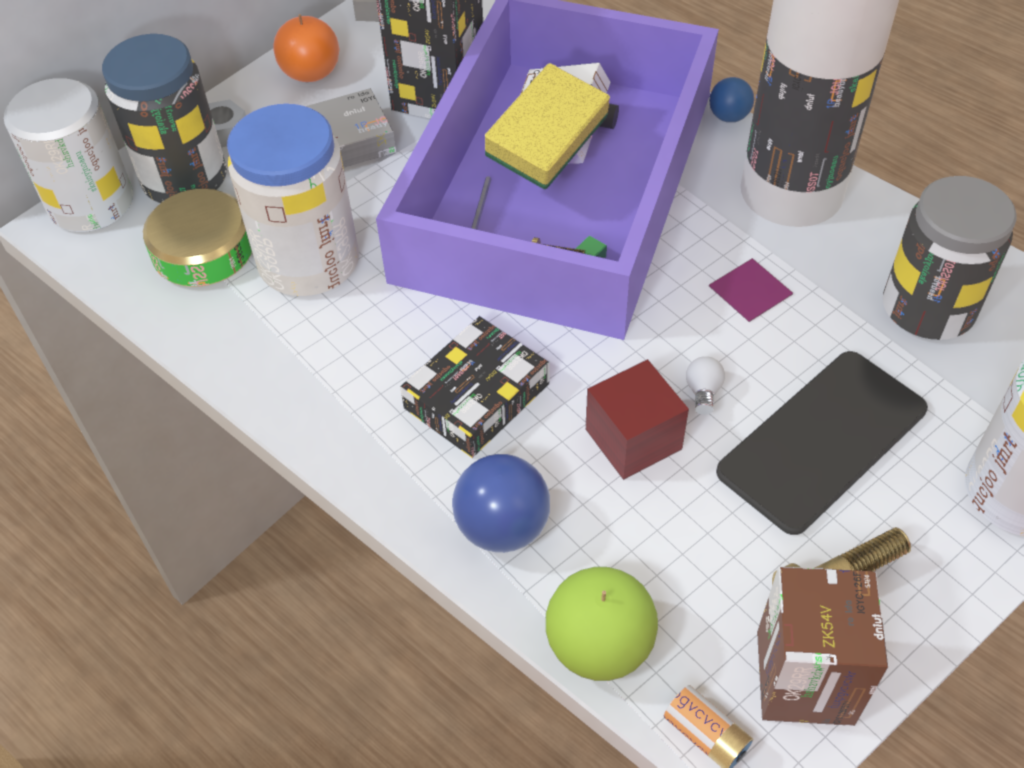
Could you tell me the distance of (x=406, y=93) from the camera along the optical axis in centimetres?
107.4

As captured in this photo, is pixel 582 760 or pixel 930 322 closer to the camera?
pixel 930 322

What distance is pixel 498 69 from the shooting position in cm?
109.3

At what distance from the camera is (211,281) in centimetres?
96.8

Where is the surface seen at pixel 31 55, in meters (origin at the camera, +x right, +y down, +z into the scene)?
(-0.393, -0.269, 0.976)

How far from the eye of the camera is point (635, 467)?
85.1 centimetres

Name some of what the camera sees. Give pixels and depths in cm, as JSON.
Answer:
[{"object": "can", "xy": [69, 154], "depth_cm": 94.7}, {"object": "battery", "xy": [708, 727], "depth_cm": 72.0}]

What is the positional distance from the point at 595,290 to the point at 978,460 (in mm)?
295

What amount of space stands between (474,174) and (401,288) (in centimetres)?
14.0

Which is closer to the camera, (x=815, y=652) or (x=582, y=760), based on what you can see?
(x=815, y=652)

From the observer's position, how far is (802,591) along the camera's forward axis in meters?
0.699

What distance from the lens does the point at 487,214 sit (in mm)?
1012

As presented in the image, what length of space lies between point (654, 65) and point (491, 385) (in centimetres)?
38.2

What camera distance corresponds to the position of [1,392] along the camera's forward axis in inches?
71.90

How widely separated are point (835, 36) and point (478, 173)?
13.00 inches

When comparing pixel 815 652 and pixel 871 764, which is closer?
pixel 815 652

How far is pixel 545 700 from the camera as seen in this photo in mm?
1514

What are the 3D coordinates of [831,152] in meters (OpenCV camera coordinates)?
(0.251, -0.182, 0.936)
